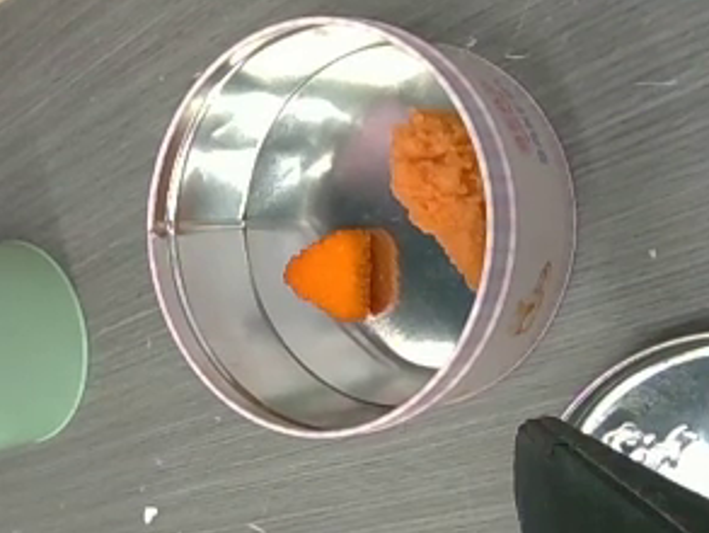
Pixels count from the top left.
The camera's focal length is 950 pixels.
Distance of point (623, 18) from the lens?
=> 12.5 inches
Depth reading at the round metal tin at (361, 224)?
=> 14.4 inches
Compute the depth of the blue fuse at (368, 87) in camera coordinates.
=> not found
